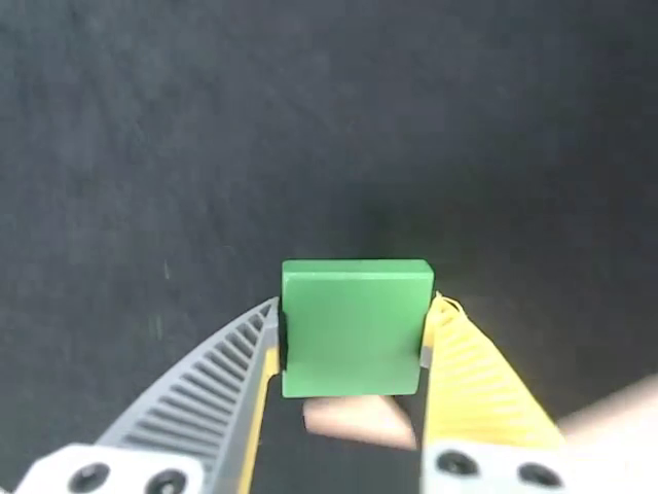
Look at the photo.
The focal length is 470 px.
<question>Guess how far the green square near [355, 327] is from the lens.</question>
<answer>Around 0.126 metres</answer>
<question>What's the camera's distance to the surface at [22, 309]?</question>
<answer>Around 0.171 metres</answer>
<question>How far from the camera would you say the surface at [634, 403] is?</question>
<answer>Around 0.193 metres</answer>
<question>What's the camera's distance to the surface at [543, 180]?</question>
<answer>Around 0.138 metres</answer>
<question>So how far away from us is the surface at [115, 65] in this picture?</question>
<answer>Around 0.122 metres</answer>
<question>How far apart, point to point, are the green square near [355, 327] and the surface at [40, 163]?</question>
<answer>Around 0.103 metres</answer>
